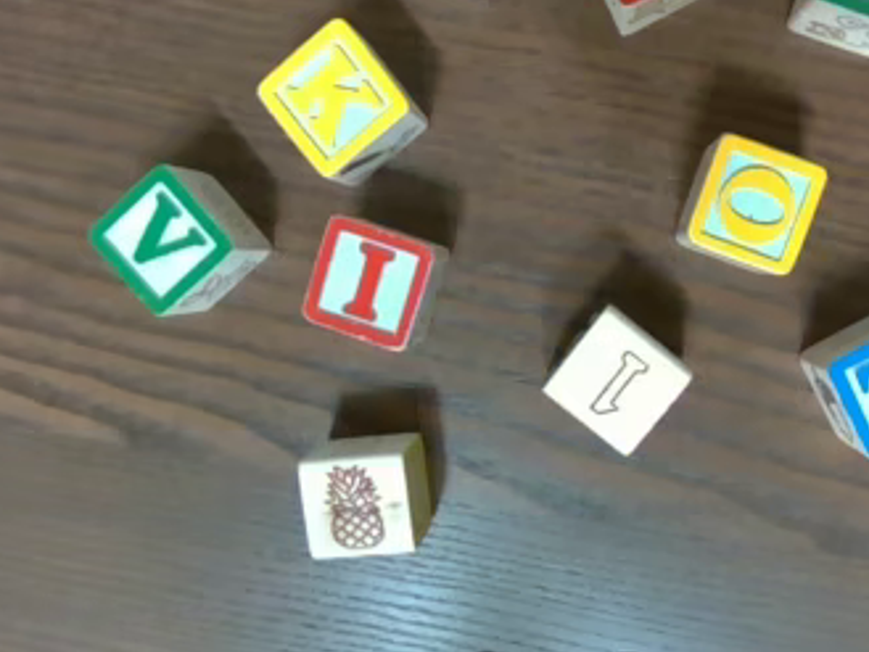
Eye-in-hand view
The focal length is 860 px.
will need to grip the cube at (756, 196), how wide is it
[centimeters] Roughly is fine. Approx. 3 cm.
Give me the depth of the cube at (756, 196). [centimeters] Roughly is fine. Approx. 22 cm.
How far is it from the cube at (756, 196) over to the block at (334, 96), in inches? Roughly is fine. Approx. 4 in.
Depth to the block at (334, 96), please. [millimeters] Approx. 224 mm.
